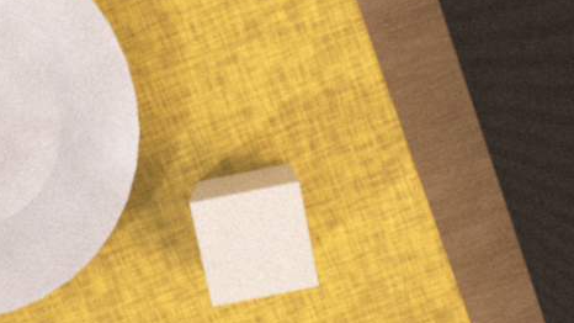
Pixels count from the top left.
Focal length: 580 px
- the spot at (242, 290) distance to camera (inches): 8.7
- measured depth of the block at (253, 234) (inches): 8.6
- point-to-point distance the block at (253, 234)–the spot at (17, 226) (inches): 4.3
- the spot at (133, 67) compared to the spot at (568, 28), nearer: spot at (133, 67)
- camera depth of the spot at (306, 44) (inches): 9.9
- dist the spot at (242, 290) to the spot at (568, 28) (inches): 25.7
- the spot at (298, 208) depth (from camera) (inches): 8.6
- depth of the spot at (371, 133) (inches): 10.2
